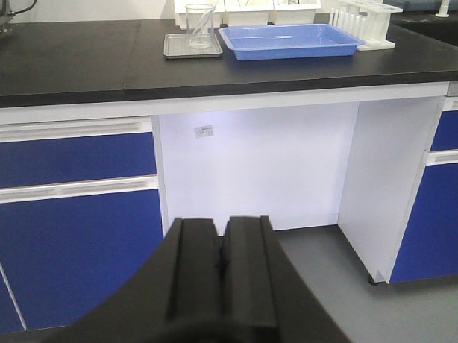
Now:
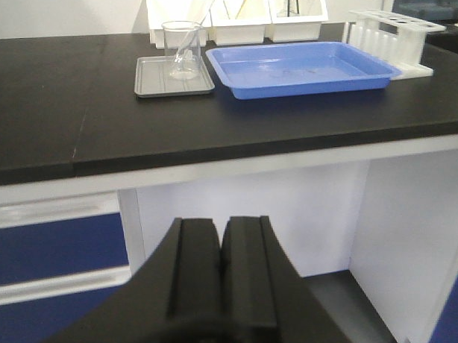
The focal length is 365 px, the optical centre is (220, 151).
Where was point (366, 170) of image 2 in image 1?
[352, 135]
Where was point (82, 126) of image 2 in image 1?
[128, 72]
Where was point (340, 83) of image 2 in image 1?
[316, 50]
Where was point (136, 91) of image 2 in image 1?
[164, 54]
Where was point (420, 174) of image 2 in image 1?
[388, 131]
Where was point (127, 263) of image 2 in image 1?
[155, 173]
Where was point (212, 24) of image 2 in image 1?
[225, 10]
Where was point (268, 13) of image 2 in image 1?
[272, 1]
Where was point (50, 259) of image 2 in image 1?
[103, 164]
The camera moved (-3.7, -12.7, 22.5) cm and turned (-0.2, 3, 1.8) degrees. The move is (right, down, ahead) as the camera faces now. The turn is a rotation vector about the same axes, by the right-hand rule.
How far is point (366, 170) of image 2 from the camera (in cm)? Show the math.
In image 1: (352, 135)
Lens distortion: small
Without the rotation = (352, 135) rotated by (0.2, -3, -1.8) degrees = (330, 130)
Parallax in y = 130 − 170 = -40 px
Pixels from centre = 130 − 151 = -21 px
Depth = (focal length × move down − pixels from centre × move ahead) ÷ parallax = (365 × (-12.7) − (-21) × 22.5) ÷ (-40) = (-4635.5 − (-472.5)) ÷ (-40) = -4163 ÷ (-40) = 104.1 cm
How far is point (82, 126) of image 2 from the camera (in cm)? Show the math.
In image 1: (128, 72)
Lens distortion: small
Without the rotation = (128, 72) rotated by (0.2, -3, -1.8) degrees = (105, 73)
Parallax in y = 73 − 126 = -53 px
Pixels from centre = 73 − 151 = -78 px
Depth = (focal length × move down − pixels from centre × move ahead) ÷ parallax = (365 × (-12.7) − (-78) × 22.5) ÷ (-53) = (-4635.5 − (-1755)) ÷ (-53) = -2880.5 ÷ (-53) = 54.3 cm
